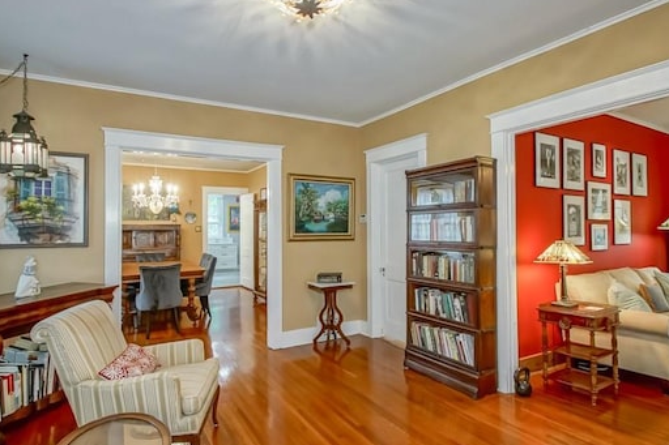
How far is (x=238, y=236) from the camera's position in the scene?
10515 mm

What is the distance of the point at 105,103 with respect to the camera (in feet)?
12.5

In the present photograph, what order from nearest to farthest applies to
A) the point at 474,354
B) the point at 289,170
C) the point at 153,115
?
1. the point at 474,354
2. the point at 153,115
3. the point at 289,170

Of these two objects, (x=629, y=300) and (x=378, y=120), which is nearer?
(x=629, y=300)

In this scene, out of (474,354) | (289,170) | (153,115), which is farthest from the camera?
(289,170)

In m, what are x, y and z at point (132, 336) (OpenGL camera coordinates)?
(-2.68, -1.51, -5.40)

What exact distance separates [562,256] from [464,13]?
2.12 meters

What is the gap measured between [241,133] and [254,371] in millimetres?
2510

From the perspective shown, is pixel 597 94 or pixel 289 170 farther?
pixel 289 170

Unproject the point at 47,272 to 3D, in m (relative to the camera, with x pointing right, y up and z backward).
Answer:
(-2.51, -0.43, -3.57)

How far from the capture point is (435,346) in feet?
12.1

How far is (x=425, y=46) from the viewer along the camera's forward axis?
299 centimetres

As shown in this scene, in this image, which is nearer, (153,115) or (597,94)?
(597,94)

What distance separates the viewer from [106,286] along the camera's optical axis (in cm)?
364

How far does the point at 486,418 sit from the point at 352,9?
2.94 meters

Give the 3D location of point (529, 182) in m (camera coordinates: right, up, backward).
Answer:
(1.86, 0.38, -3.77)

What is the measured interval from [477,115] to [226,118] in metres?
2.60

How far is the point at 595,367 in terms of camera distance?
313cm

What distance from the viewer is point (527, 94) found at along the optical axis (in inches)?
123

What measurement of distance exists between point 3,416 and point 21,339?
0.67 meters

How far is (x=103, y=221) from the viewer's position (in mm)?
3806

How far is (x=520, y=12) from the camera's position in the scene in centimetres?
251

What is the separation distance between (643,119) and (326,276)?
438 centimetres
